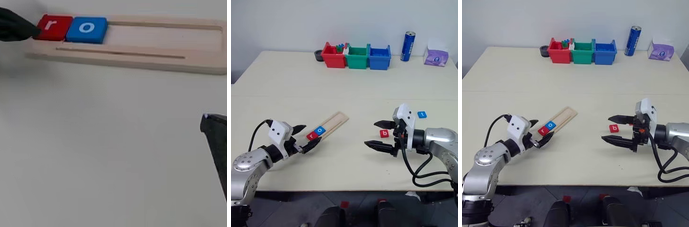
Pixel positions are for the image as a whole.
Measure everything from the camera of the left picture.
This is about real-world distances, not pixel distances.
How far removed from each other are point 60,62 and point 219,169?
0.709 feet

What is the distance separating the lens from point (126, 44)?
0.303 meters

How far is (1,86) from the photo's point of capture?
11.43 inches

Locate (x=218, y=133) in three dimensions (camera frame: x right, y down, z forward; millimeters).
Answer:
(27, 5, 103)

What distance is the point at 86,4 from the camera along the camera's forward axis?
355 mm

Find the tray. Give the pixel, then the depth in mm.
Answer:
(167, 47), 296 mm

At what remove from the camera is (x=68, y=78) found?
28.9 centimetres

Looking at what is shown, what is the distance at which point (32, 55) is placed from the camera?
309mm

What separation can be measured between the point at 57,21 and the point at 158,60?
0.338ft

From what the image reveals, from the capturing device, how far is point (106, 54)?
297 millimetres

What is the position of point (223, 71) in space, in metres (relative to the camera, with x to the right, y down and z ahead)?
(0.076, -0.030, 0.276)

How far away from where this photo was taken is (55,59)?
0.307 meters

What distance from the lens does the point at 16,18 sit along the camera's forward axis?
0.842 feet
